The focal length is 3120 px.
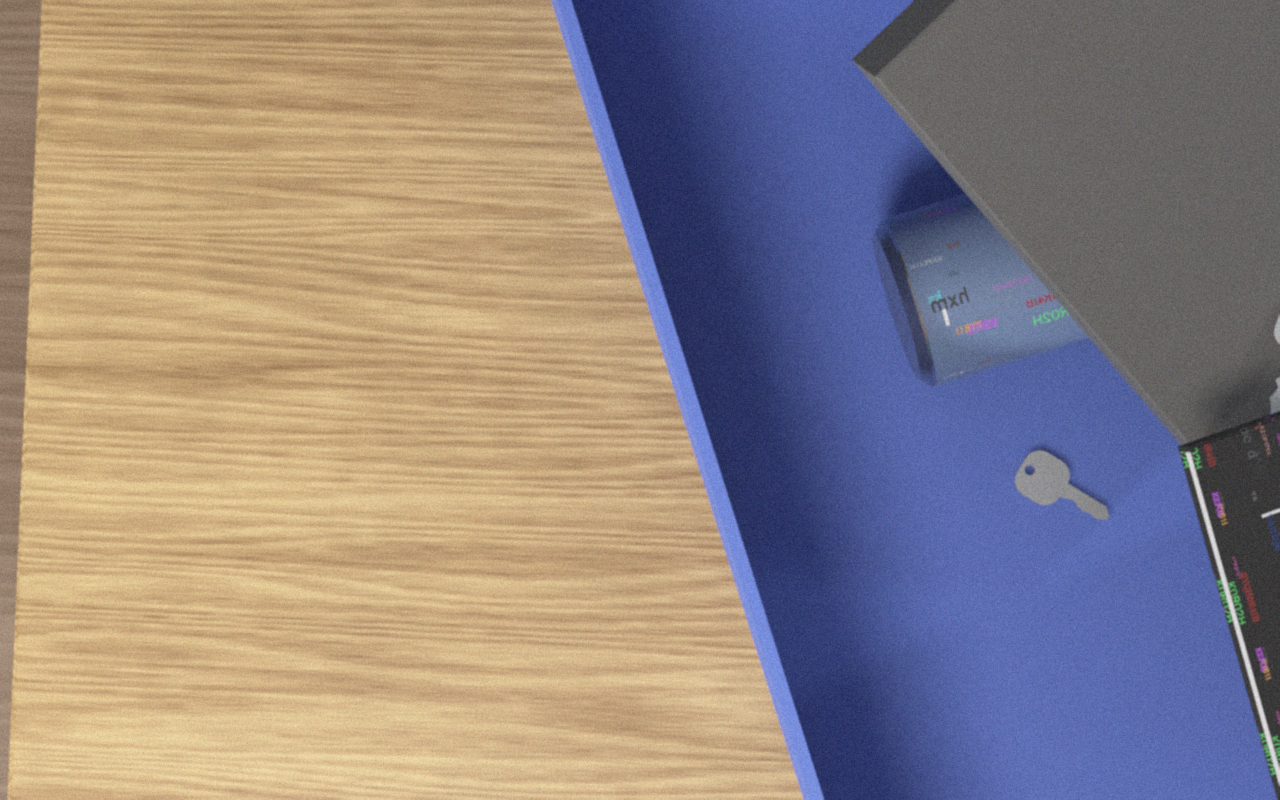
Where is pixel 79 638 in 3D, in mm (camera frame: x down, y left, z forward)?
(93, 218, 1218)

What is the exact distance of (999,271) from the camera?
1151 millimetres

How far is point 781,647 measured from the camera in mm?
1215

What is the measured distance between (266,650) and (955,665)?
0.268 m

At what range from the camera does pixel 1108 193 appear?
43.51 inches

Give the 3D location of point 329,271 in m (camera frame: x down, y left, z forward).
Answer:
(-0.050, 0.121, 1.220)

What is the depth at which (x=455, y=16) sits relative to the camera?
1.222 metres

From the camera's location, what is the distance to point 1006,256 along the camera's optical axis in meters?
1.152

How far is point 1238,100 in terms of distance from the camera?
1108 millimetres

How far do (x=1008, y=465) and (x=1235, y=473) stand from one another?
0.119 meters

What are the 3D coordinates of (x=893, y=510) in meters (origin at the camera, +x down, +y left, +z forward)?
(0.043, -0.099, 1.216)

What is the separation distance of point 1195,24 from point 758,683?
1.018 ft

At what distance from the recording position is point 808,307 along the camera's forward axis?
1.217m

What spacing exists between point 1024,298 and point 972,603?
133mm

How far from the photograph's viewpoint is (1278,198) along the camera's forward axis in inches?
44.42

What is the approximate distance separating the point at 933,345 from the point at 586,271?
14.8 cm

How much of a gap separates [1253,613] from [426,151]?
364 millimetres

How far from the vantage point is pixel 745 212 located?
1.218 m
